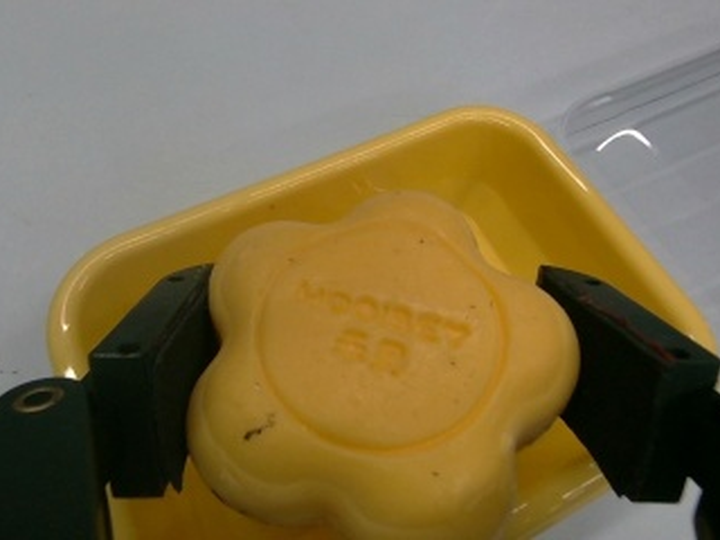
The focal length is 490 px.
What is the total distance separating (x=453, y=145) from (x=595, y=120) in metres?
0.080

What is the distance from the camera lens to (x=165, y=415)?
65mm

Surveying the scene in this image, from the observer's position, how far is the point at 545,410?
0.065m

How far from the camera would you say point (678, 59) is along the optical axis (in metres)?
0.199

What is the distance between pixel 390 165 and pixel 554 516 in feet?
0.280

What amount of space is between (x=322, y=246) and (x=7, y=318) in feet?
0.383

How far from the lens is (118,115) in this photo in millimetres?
167

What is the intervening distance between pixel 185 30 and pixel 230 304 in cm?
16.5

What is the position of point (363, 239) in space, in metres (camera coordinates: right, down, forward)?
(0.000, -0.004, 0.069)

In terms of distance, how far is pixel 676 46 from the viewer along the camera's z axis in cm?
20.2

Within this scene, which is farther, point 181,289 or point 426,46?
point 426,46

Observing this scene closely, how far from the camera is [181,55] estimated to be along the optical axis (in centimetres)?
18.2

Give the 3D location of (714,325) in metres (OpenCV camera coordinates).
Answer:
(0.104, 0.016, 0.149)

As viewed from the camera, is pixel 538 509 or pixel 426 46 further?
pixel 426 46

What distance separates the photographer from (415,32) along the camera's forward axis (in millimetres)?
196

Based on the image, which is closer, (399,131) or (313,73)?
(399,131)

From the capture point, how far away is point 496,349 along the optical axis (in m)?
0.063
